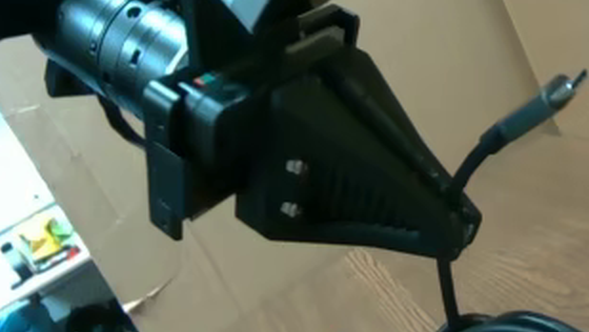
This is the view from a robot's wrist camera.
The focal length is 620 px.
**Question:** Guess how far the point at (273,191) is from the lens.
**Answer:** ~8.8 in

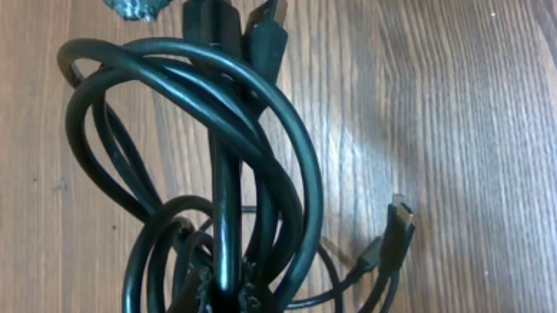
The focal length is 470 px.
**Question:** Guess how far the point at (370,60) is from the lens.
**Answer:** ~12.7 in

